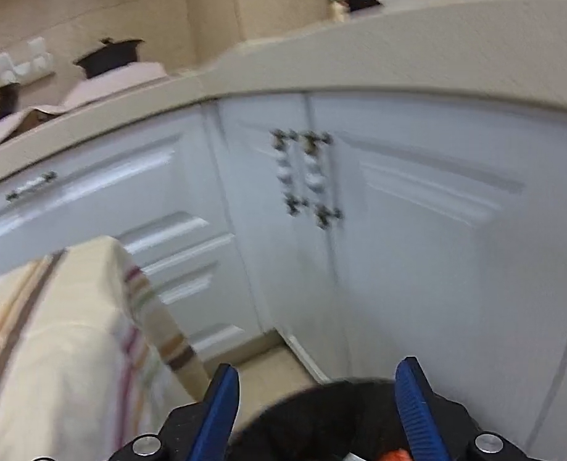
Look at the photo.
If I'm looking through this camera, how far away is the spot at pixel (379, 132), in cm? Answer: I'd say 33.0 cm.
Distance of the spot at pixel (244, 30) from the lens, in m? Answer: About 0.805 m.
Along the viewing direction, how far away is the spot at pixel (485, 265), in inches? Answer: The spot at pixel (485, 265) sits about 10.3 in away.
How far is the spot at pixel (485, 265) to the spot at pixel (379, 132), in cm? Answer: My estimate is 15.0 cm.
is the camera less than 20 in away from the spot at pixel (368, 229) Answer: yes
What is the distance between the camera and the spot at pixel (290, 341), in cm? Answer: Looks like 89.9 cm.
